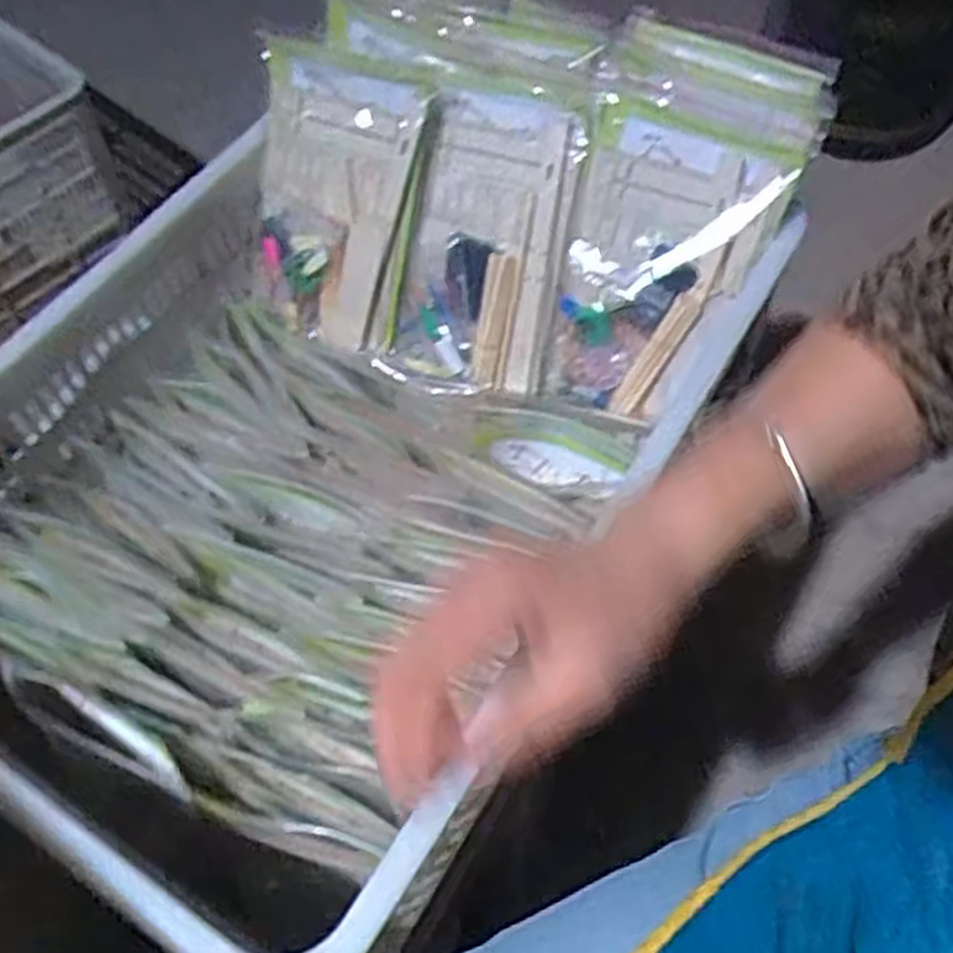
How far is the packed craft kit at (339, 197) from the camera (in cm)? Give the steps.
Endpoints: (379, 78), (320, 337)
Physical size ≈ 20.3 cm
Size in pixels = √((379 − 320)² + (337 − 78)²) = 266 px
Focal length ≈ 930 px
Depth = focal length × physical size ÷ size in pixels = 930 × 20.3 ÷ 266 = 71.0 cm
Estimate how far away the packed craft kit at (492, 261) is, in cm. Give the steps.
Endpoints: (512, 98), (453, 392)
Physical size ≈ 22.2 cm
Size in pixels = √((512 − 453)² + (392 − 98)²) = 300 px
Depth = focal length × physical size ÷ size in pixels = 930 × 22.2 ÷ 300 = 68.8 cm
